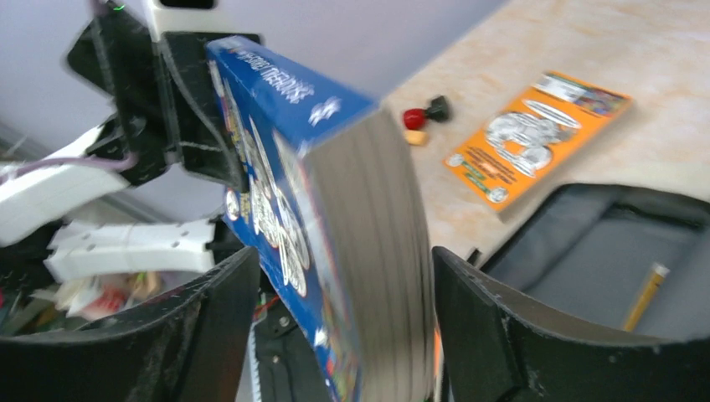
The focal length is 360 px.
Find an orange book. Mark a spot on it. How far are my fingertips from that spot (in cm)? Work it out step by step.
Where the fingertips would meet: pixel (345, 253), depth ≈ 14.9 cm
Orange book: pixel (536, 134), depth ≈ 45.3 cm
Ahead = object depth - fingertip depth = 45.3 - 14.9 = 30.4 cm
Right of the fingertips ≈ 23.2 cm
Down from the fingertips ≈ -10.7 cm
Straight-line distance = √(ahead² + right² + down²) = √(30.4² + 23.2² + (-10.7)²) = 39.7 cm
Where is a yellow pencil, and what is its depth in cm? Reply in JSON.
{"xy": [643, 295], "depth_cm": 31.5}
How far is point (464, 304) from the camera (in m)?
0.106
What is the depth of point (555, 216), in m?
0.375
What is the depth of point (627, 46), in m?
0.465
